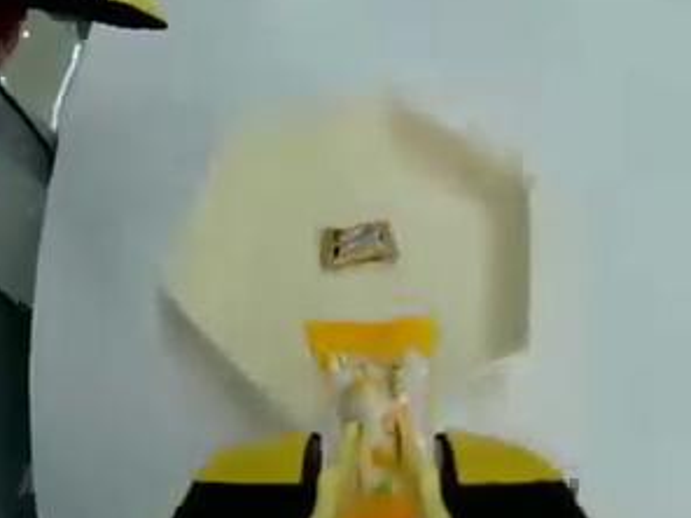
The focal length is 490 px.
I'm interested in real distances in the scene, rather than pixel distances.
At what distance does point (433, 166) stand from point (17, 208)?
0.326 metres

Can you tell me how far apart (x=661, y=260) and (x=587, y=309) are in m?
0.077

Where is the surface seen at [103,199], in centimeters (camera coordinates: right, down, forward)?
(-18.0, -4.1, 33.2)

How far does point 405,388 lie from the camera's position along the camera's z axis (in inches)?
5.66

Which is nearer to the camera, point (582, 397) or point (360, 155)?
point (582, 397)

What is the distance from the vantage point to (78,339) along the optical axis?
274 mm

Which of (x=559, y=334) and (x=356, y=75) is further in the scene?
(x=356, y=75)

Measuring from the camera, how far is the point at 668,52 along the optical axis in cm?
42.5

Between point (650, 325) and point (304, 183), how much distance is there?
24.5cm

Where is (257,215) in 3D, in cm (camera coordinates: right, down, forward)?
(-5.6, -2.7, 31.2)

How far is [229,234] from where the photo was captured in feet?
0.983

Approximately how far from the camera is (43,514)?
215mm

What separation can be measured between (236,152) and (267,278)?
0.088 m

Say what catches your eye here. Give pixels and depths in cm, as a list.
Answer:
- cream hexagonal tray [248, 208]: 31.2 cm
- white table [673, 68]: 40.8 cm

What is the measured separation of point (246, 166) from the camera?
0.315 m

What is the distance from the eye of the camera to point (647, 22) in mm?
459

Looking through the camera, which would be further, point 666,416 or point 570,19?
point 570,19

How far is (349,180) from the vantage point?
0.326 meters
